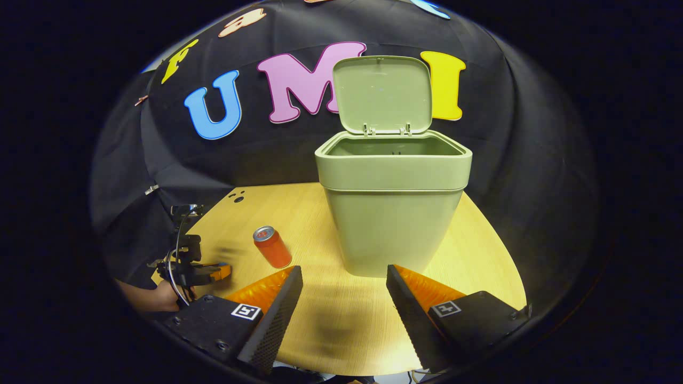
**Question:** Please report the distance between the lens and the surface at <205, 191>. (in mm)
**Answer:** 728 millimetres

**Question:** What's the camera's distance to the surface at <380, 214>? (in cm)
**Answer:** 21.8 centimetres

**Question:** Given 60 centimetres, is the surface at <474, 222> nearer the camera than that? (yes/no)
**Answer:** yes

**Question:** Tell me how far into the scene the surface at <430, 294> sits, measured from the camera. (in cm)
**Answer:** 8.4 centimetres

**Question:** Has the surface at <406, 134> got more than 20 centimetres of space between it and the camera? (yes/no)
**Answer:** yes

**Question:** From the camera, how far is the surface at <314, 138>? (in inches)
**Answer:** 22.4 inches

